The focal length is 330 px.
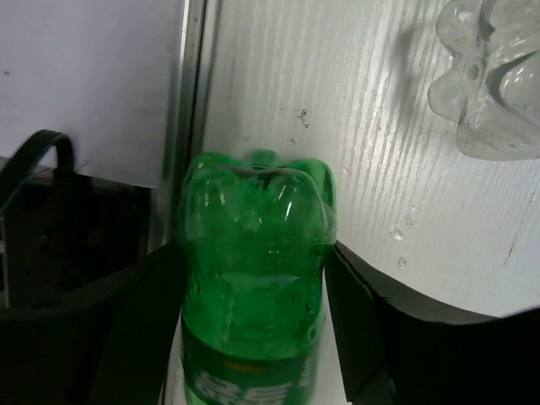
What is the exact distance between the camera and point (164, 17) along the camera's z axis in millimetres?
136

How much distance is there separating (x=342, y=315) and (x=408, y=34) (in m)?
0.115

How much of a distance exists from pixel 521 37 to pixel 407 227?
88 mm

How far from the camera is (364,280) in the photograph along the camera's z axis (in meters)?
0.095

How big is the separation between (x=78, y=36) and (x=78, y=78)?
0.055 feet

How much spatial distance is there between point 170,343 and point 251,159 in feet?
0.272

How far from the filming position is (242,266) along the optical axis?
11.8cm

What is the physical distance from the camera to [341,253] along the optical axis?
0.123 m

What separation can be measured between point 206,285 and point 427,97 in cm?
12.0

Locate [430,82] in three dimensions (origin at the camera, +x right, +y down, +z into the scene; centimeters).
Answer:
(6.8, -5.3, 13.9)

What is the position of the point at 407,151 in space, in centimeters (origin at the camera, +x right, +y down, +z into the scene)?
(6.1, -2.5, 14.8)

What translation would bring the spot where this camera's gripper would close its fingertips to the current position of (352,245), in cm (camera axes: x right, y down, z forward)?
(4.6, 0.2, 1.3)

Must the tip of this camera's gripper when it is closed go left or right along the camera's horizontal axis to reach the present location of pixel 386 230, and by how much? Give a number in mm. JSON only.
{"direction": "right", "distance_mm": 62}

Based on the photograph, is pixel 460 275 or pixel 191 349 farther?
pixel 460 275

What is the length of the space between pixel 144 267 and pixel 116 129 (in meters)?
0.078

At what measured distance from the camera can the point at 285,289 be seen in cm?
12.2

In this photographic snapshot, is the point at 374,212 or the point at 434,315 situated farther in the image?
the point at 374,212

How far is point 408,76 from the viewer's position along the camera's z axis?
139 millimetres

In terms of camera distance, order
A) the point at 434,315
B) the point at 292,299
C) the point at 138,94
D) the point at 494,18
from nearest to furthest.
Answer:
the point at 434,315 < the point at 494,18 < the point at 292,299 < the point at 138,94

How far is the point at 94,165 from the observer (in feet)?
0.509

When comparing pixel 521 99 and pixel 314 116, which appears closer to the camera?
pixel 521 99

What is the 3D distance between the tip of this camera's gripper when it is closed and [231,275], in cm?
3.2

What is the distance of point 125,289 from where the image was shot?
0.284 feet

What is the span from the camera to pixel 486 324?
42 mm

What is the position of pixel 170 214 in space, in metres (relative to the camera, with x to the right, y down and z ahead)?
(-0.049, 0.003, 0.161)

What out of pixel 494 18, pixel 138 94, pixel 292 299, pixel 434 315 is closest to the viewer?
pixel 434 315

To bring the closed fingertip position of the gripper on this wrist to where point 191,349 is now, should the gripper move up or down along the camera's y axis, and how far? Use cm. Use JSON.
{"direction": "down", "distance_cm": 4.0}
